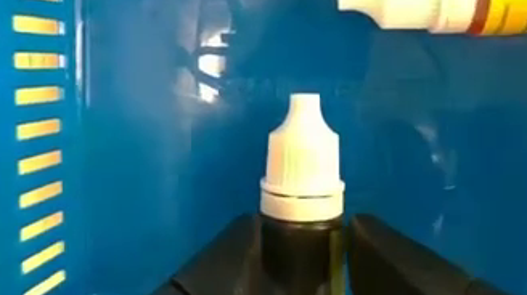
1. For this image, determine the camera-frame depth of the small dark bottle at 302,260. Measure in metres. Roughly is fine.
0.11 metres.
